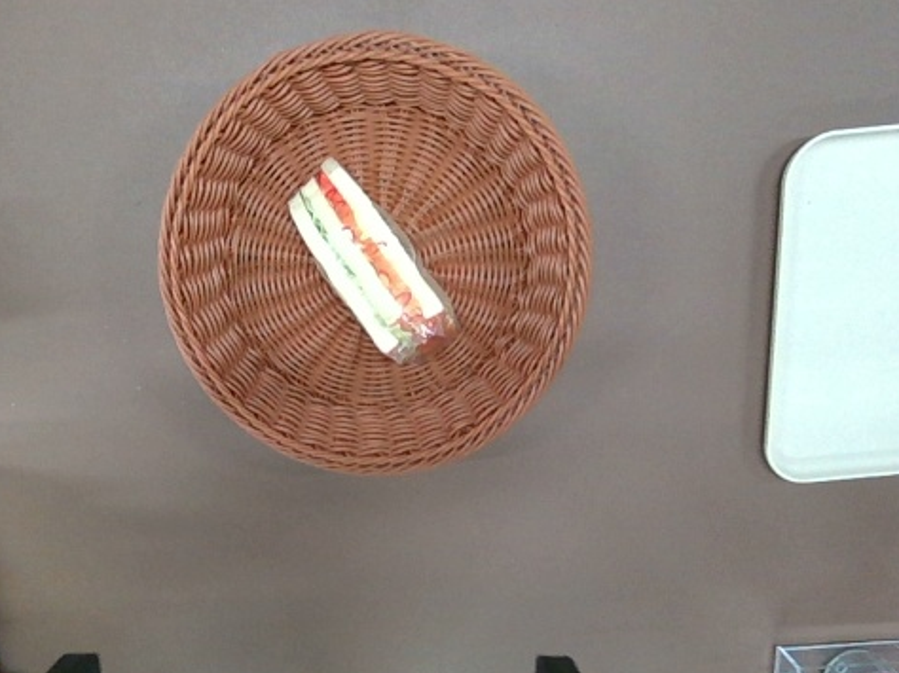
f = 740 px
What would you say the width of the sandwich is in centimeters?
about 5.3 centimeters
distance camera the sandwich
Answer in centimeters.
about 45.7 centimeters
